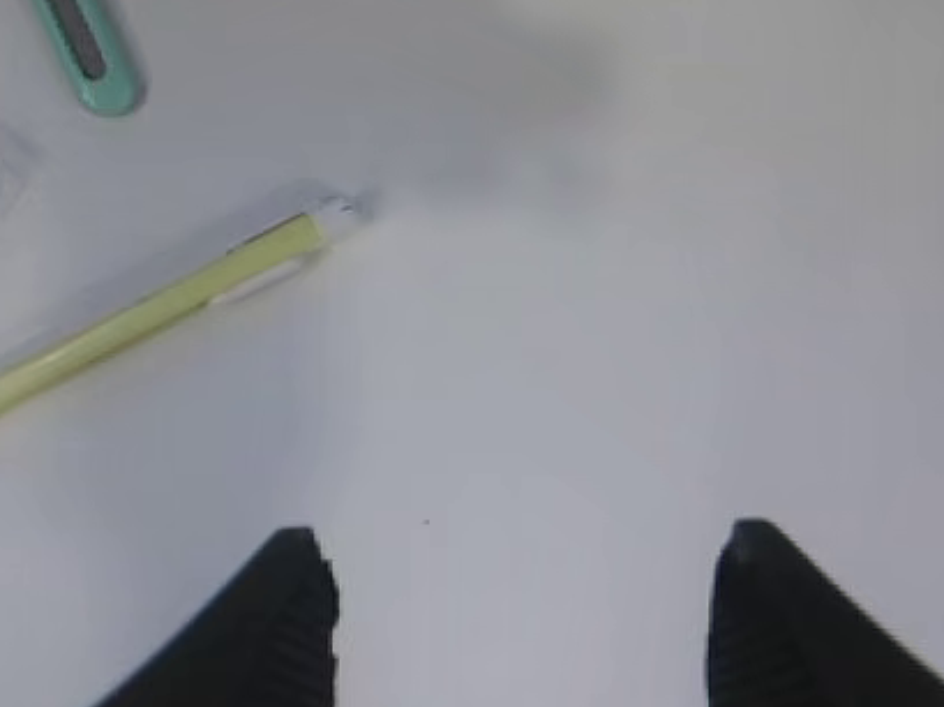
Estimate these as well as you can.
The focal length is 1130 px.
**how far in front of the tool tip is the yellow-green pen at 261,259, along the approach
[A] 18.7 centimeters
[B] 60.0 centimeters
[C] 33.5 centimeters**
[A]

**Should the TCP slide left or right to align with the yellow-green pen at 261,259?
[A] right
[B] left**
[B]

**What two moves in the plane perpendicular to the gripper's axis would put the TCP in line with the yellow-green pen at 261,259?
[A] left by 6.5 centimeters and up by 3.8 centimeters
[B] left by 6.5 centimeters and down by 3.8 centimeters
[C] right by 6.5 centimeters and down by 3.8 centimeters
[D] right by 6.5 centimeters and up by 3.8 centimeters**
[B]

